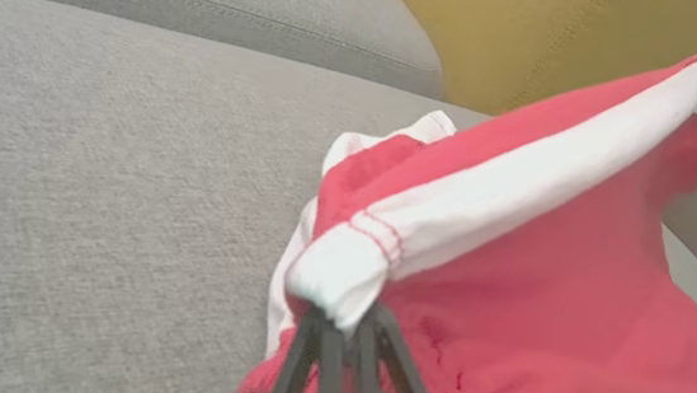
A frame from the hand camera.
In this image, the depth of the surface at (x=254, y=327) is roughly 7.3 in.
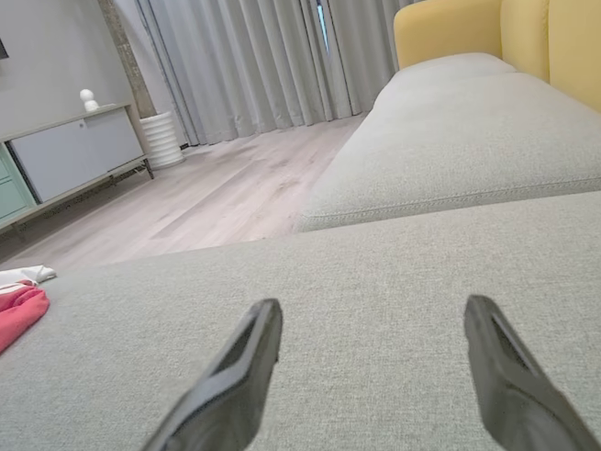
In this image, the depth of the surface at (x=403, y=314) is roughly 11.4 in.
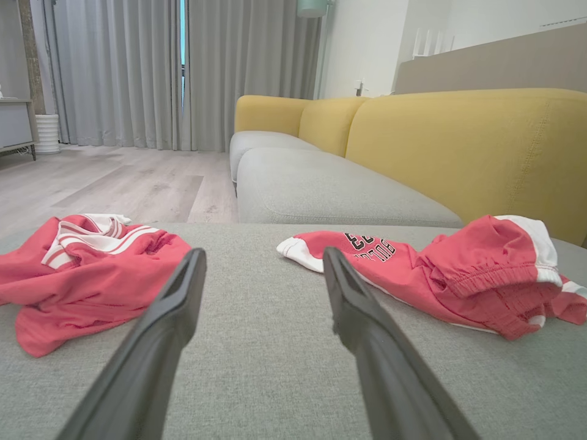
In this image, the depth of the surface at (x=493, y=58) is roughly 48.6 in.
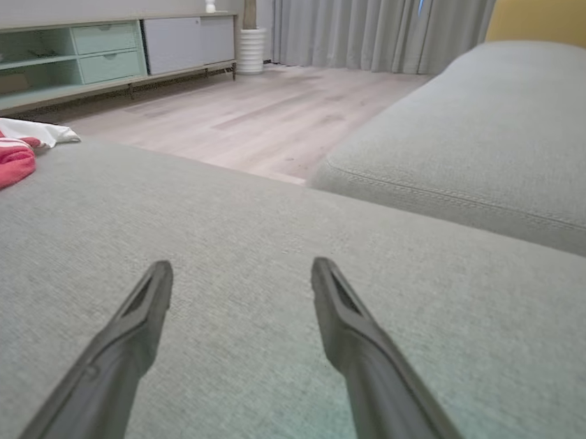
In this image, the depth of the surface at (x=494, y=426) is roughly 4.9 in.
